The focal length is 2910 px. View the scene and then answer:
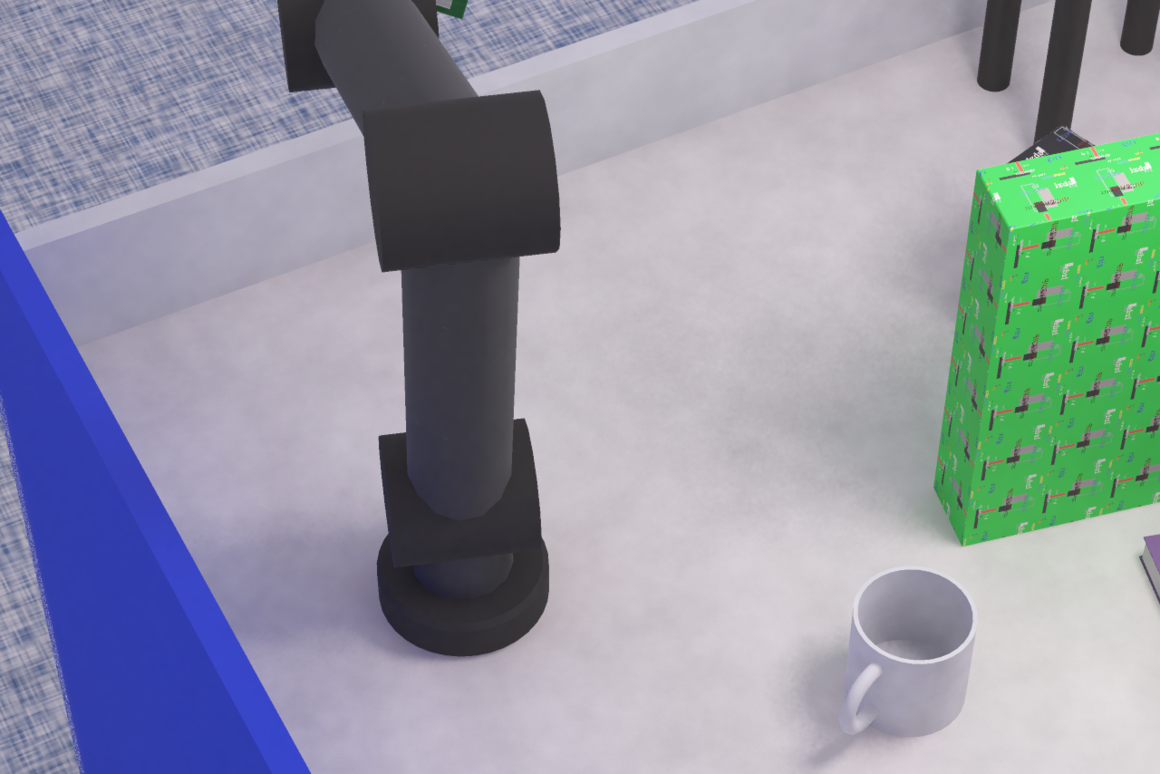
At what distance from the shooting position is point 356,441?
209.7 cm

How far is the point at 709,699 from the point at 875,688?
0.384 ft

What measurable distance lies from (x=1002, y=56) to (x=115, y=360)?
29.32 inches

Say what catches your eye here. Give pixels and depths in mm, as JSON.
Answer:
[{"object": "mug", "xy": [908, 631], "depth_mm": 1962}]

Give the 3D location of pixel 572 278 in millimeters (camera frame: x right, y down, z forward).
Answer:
(-6, -82, 2209)

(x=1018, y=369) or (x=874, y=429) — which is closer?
(x=1018, y=369)

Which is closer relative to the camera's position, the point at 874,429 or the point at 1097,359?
the point at 1097,359

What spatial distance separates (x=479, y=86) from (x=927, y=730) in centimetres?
61.0

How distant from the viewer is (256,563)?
2021 millimetres

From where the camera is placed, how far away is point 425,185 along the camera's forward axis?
5.061 ft

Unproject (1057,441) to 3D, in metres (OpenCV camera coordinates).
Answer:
(0.324, 0.037, 1.972)

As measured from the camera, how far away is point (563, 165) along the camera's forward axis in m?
2.280

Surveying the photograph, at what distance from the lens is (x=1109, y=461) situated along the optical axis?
2.005 m

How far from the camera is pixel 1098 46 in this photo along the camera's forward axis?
2.390m

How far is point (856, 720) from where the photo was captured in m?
1.895

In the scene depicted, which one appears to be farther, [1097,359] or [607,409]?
[607,409]

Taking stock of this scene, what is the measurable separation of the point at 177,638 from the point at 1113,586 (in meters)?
0.649

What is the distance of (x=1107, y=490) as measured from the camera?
2029 mm
